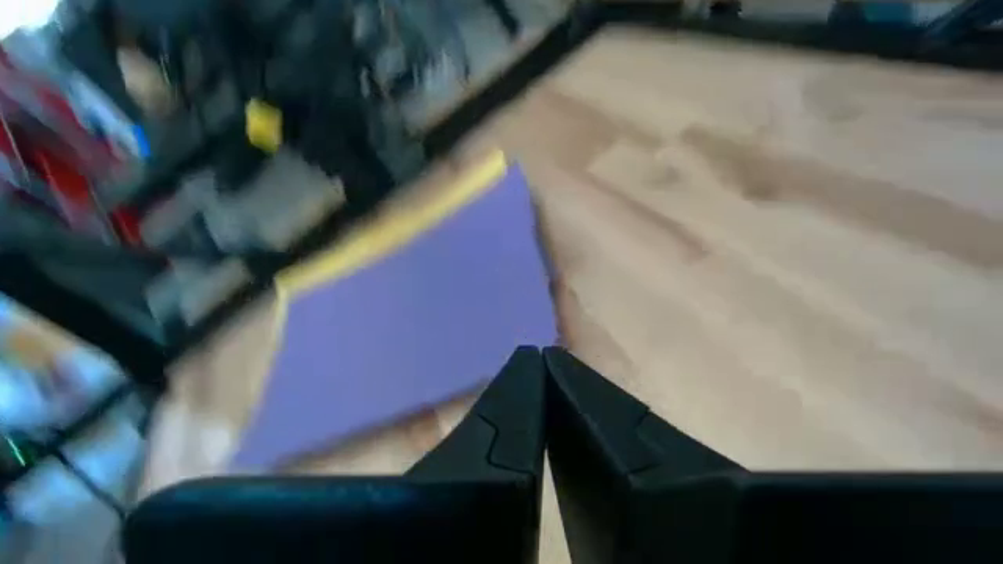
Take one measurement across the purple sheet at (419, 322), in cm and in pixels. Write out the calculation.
Physical size ≈ 30.4 cm
Endpoints: (249, 425), (539, 251)
Size in pixels = sqrt((539 - 249)^2 + (425 - 251)^2) = 338 px
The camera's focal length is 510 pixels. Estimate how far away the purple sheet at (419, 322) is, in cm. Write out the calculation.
Depth = focal length * physical size / size in pixels = 510 * 30.4 / 338 = 45.9 cm
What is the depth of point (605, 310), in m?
0.341
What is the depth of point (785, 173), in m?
0.342
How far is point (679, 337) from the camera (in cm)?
29.9
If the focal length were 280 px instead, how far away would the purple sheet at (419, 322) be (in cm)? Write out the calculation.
Depth = focal length * physical size / size in pixels = 280 * 30.4 / 338 = 25.2 cm
